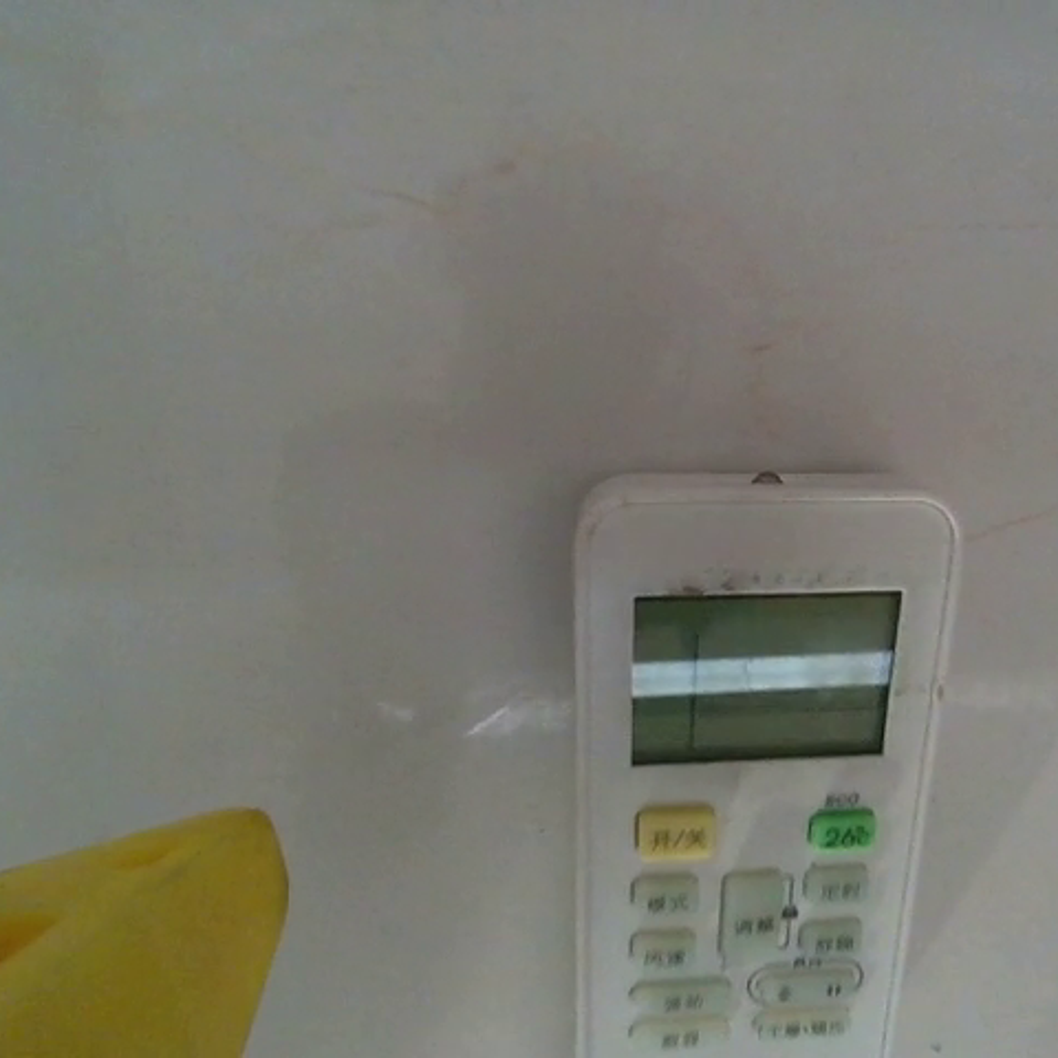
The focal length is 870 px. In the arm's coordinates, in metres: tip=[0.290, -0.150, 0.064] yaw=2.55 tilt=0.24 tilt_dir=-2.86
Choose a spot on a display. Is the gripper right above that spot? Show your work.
Display: at (761, 679)
Spot straight below the gripper: (641, 720)
Offset right in the image ≈ 0.017 m
Offset up in the image ≈ 0.005 m
Image right, in the arm's axes = (cos(yaw), sin(yaw)) = (cos(2.55), sin(2.55)) = (-0.830, 0.558)
Image up, in the arm's axes = (-sin(yaw), cos(yaw)) = (-0.558, -0.830)
Move = offset right × image right + offset up × image up = 0.017 × (-0.830, 0.558) + 0.005 × (-0.558, -0.830) = (-0.017, 0.005) m
Target = tip + move = (0.290, -0.150) + (-0.017, 0.005) = (0.273, -0.145) m
Length of the move = √((-0.017)² + 0.005²) = 0.018 m
Lined up (within 0.02 m)? 0.018 < 0.02, so yes
